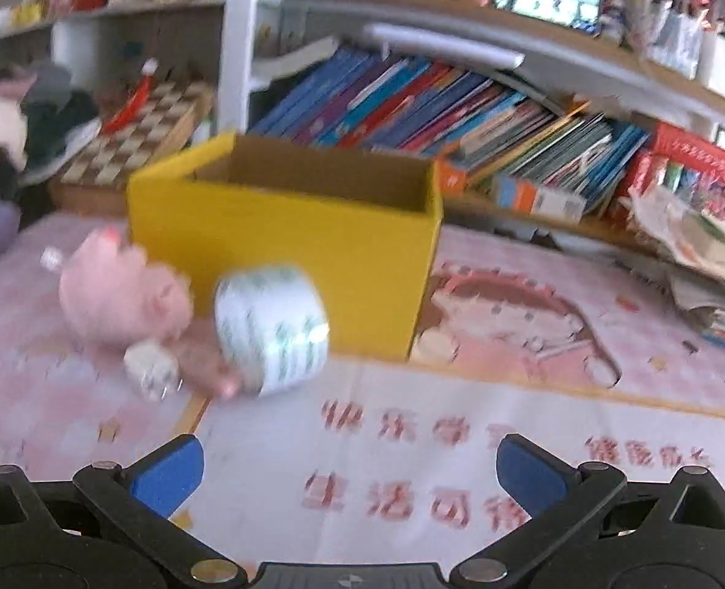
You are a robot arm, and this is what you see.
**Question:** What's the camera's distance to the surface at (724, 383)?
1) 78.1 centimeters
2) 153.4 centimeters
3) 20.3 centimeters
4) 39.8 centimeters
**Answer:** 4

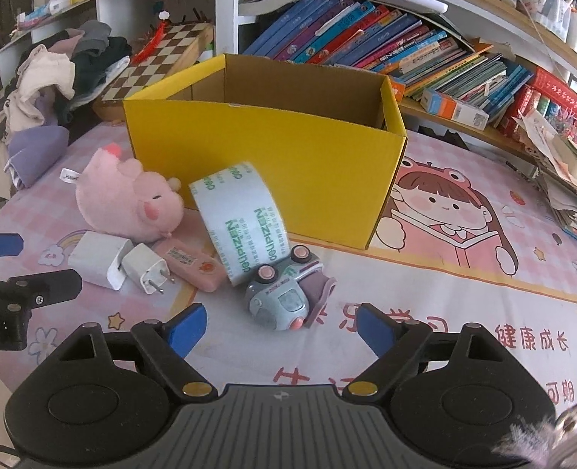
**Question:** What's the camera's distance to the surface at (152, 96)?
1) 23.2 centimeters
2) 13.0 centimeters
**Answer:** 1

